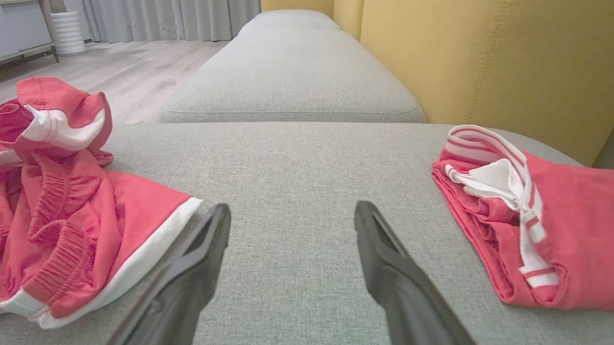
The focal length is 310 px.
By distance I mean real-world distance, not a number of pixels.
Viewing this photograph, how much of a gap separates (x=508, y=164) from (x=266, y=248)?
0.20m

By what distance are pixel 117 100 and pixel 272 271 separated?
1.87m

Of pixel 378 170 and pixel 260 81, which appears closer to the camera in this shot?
pixel 378 170

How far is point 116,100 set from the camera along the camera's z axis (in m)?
1.67

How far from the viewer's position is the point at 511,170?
0.25 meters

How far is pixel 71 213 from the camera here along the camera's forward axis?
0.21 meters

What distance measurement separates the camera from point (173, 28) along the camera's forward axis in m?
3.44

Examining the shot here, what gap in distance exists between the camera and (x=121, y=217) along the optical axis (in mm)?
213

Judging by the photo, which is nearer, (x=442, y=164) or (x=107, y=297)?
(x=107, y=297)

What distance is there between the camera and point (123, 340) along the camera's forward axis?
2.25 inches

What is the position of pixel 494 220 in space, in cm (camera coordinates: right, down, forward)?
(13.5, 3.5, 22.9)

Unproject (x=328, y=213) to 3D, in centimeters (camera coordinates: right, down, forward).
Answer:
(1.7, 3.3, 25.1)

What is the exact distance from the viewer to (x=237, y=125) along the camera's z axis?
43.7cm

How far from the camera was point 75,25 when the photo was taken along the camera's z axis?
274.3cm

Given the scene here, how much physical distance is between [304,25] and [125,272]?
1584mm

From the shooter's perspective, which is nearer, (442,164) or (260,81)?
(442,164)

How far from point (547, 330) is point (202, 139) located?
35.0 centimetres

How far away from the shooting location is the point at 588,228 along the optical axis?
22.3cm

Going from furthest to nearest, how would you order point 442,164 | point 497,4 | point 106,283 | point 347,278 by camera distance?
1. point 497,4
2. point 442,164
3. point 347,278
4. point 106,283

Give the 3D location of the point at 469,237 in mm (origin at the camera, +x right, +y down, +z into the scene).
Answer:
(120, 48, 233)

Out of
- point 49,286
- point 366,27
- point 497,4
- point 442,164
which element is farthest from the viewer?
point 366,27

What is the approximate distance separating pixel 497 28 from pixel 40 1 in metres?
3.18

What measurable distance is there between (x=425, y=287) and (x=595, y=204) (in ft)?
0.81
